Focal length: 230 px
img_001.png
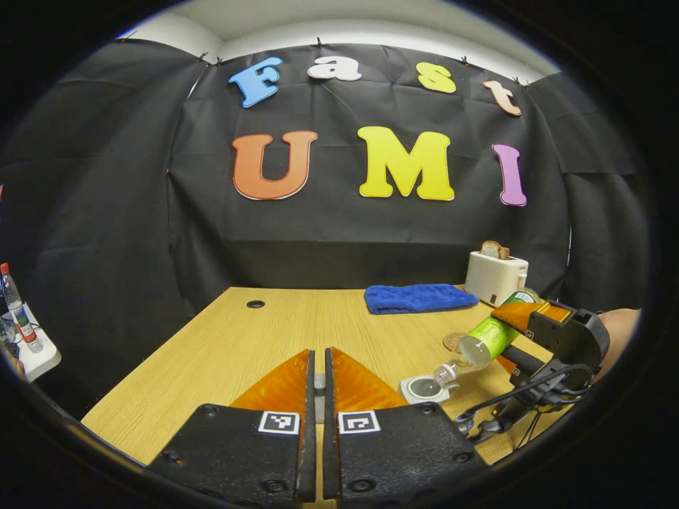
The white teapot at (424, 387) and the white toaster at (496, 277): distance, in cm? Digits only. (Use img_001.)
48.8
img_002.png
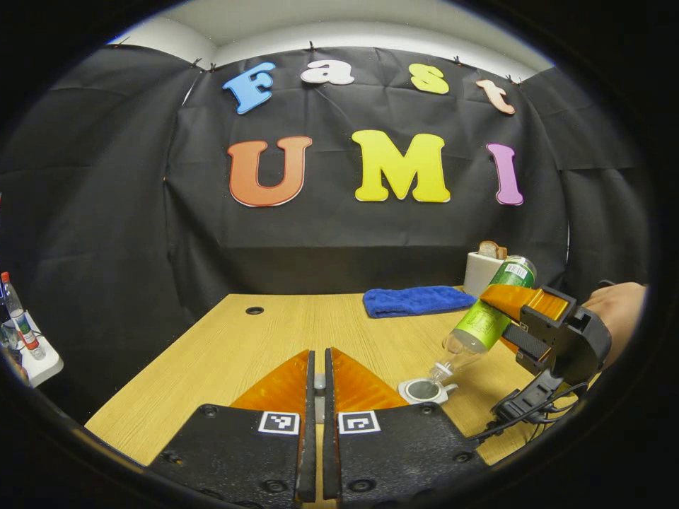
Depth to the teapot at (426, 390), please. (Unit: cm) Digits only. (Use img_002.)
21.6
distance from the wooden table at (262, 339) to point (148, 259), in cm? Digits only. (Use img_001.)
52.7
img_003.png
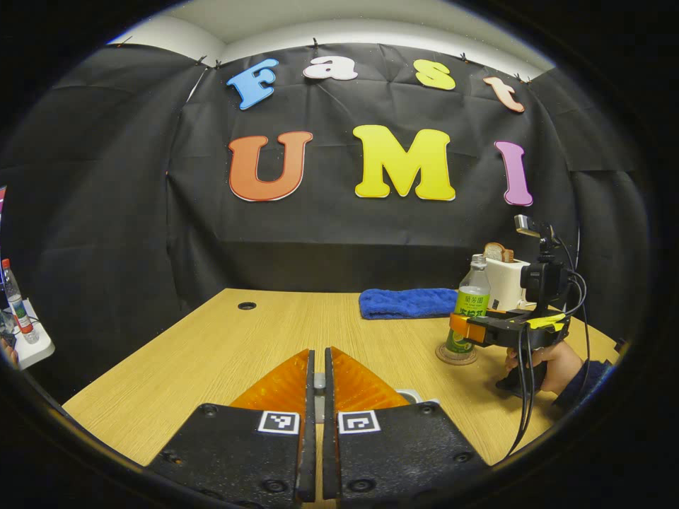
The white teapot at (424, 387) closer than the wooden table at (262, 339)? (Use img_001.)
Yes
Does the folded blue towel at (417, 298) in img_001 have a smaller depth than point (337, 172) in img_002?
Yes
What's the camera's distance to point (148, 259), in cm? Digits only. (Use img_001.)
55.2
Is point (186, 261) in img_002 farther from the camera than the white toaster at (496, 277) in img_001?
Yes
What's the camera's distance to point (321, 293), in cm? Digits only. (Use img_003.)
70.6
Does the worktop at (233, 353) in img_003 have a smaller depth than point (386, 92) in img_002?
Yes
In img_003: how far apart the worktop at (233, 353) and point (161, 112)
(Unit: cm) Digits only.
102.3
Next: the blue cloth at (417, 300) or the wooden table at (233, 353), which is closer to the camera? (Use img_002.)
wooden table
